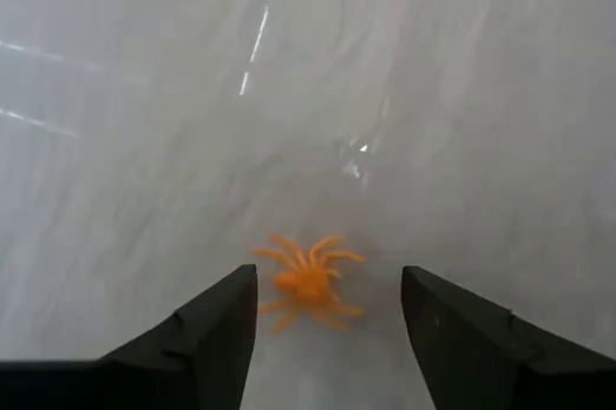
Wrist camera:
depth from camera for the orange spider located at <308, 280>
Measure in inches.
Roughly 4.5 in from the viewpoint.

